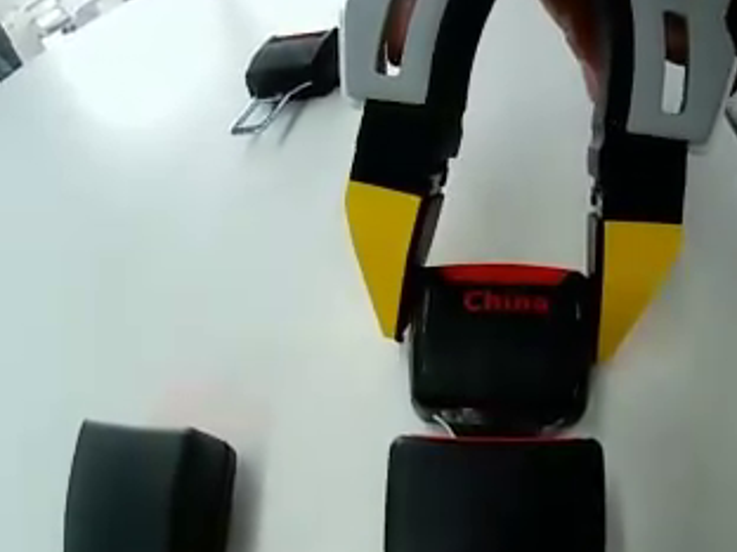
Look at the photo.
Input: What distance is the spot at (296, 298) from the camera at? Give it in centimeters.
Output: I'd say 17.6 centimeters.
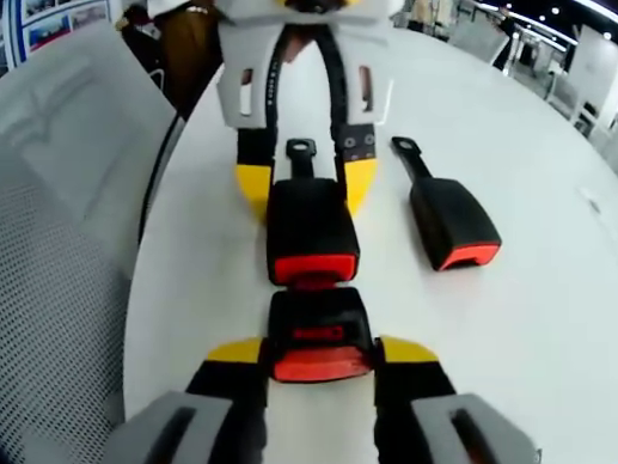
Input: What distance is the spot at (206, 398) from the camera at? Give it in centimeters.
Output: I'd say 5.7 centimeters.
